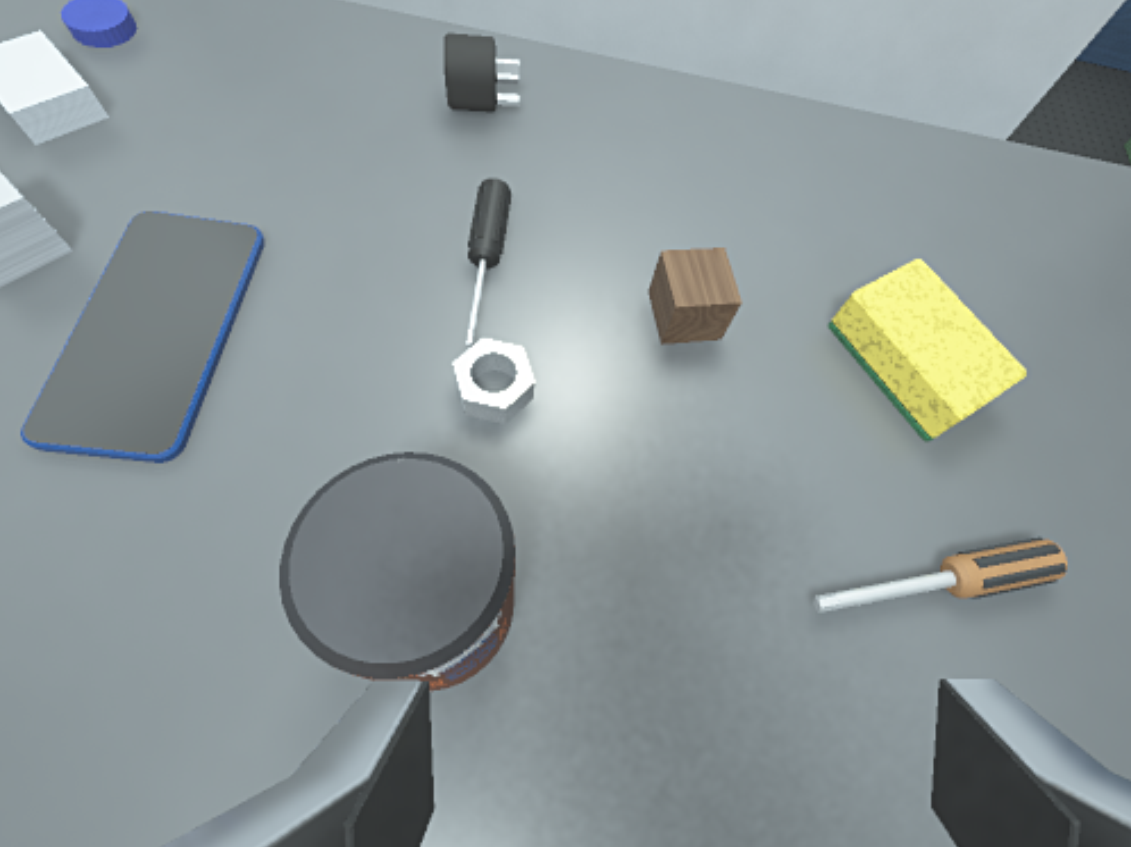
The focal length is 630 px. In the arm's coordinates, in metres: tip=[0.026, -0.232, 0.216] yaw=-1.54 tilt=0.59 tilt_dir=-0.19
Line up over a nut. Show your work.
Nut: pixel (500, 362)
Spot straight below the gripper: (567, 726)
Error right in the image ≈ -0.043 m
Error up in the image ≈ 0.181 m
Image right, in the arm's axes = (cos(yaw), sin(yaw)) = (cos(-1.54), sin(-1.54)) = (0.031, -1.000)
Image up, in the arm's axes = (-sin(yaw), cos(yaw)) = (1.000, 0.031)
Move = error right × image right + error up × image up = -0.043 × (0.031, -1.000) + 0.181 × (1.000, 0.031) = (0.180, 0.049) m
New position = tip + move = (0.026, -0.232) + (0.180, 0.049) = (0.206, -0.183) m
Length of the move = √(0.180² + 0.049²) = 0.187 m
Lined up already (within 0.02 m)? 0.187 ≥ 0.02, so no
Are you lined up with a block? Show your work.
Block: pixel (693, 296)
Spot straight below the gripper: (567, 726)
Error right in the image ≈ 0.061 m
Error up in the image ≈ 0.217 m
Image right, in the arm's axes = (cos(yaw), sin(yaw)) = (cos(-1.54), sin(-1.54)) = (0.031, -1.000)
Image up, in the arm's axes = (-sin(yaw), cos(yaw)) = (1.000, 0.031)
Move = error right × image right + error up × image up = 0.061 × (0.031, -1.000) + 0.217 × (1.000, 0.031) = (0.219, -0.054) m
New position = tip + move = (0.026, -0.232) + (0.219, -0.054) = (0.245, -0.286) m
Length of the move = √(0.219² + (-0.054)²) = 0.226 m
Lined up (within 0.02 m)? 0.226 ≥ 0.02, so no
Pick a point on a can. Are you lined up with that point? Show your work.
Can: pixel (403, 571)
Spot straight below the gripper: (567, 726)
Error right in the image ≈ -0.063 m
Error up in the image ≈ 0.046 m
Image right, in the arm's axes = (cos(yaw), sin(yaw)) = (cos(-1.54), sin(-1.54)) = (0.031, -1.000)
Image up, in the arm's axes = (-sin(yaw), cos(yaw)) = (1.000, 0.031)
Move = error right × image right + error up × image up = -0.063 × (0.031, -1.000) + 0.046 × (1.000, 0.031) = (0.044, 0.064) m
New position = tip + move = (0.026, -0.232) + (0.044, 0.064) = (0.070, -0.168) m
Length of the move = √(0.044² + 0.064²) = 0.078 m
Lined up (within 0.02 m)? 0.078 ≥ 0.02, so no
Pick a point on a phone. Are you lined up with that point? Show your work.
Phone: pixel (146, 341)
Spot straight below the gripper: (567, 726)
Error right in the image ≈ -0.226 m
Error up in the image ≈ 0.179 m
Image right, in the arm's axes = (cos(yaw), sin(yaw)) = (cos(-1.54), sin(-1.54)) = (0.031, -1.000)
Image up, in the arm's axes = (-sin(yaw), cos(yaw)) = (1.000, 0.031)
Move = error right × image right + error up × image up = -0.226 × (0.031, -1.000) + 0.179 × (1.000, 0.031) = (0.172, 0.232) m
New position = tip + move = (0.026, -0.232) + (0.172, 0.232) = (0.198, 0.000) m
Length of the move = √(0.172² + 0.232²) = 0.289 m
Lined up (within 0.02 m)? 0.289 ≥ 0.02, so no
